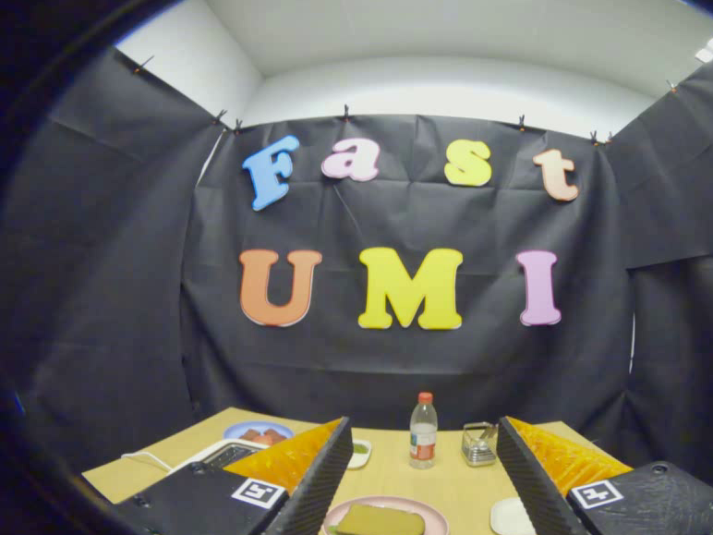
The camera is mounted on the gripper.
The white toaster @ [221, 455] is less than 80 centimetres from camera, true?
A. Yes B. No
A

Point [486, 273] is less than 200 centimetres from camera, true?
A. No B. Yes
B

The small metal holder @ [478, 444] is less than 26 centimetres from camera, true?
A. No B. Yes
A

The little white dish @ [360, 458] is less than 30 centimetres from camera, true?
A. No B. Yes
A

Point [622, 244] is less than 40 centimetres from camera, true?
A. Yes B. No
B

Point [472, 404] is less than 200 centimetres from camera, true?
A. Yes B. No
A

